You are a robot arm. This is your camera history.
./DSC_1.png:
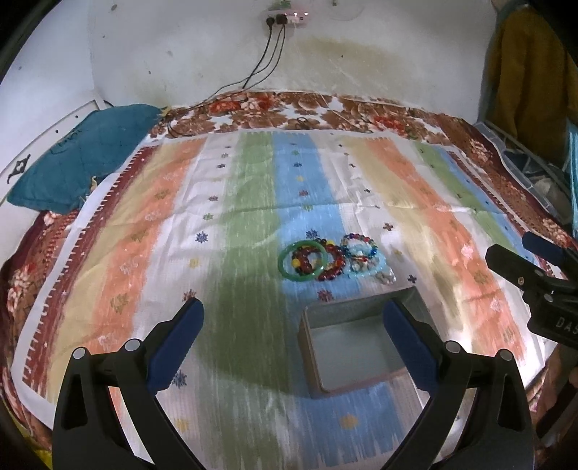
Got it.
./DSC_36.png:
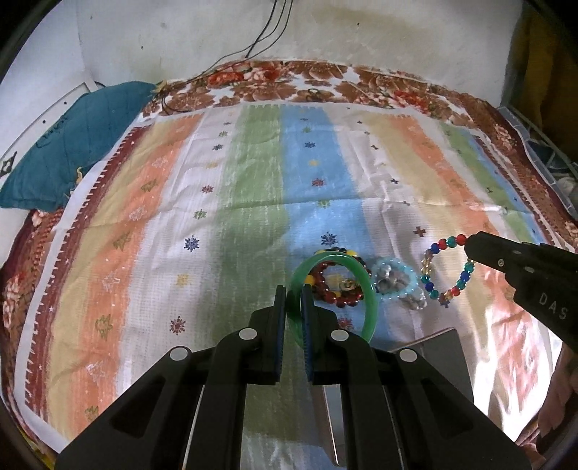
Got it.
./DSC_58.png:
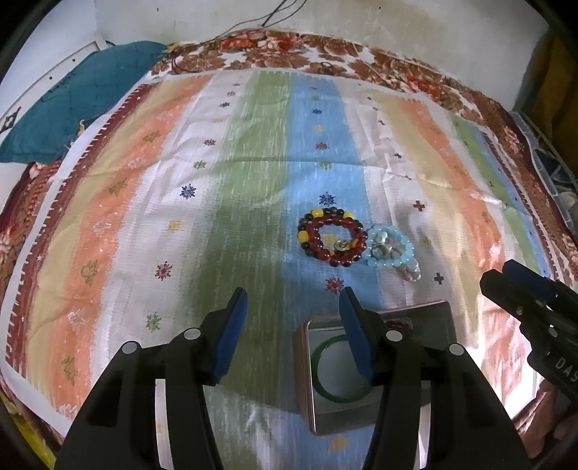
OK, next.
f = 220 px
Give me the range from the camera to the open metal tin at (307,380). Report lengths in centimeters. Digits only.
12.9
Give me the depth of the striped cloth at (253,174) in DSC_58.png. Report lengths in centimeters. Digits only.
30.2
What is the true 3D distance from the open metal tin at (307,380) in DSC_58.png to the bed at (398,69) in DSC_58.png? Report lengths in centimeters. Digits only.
92.6
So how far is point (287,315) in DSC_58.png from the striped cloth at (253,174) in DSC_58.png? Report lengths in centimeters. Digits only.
19.6
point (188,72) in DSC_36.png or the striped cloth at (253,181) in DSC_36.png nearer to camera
striped cloth at (253,181) in DSC_36.png
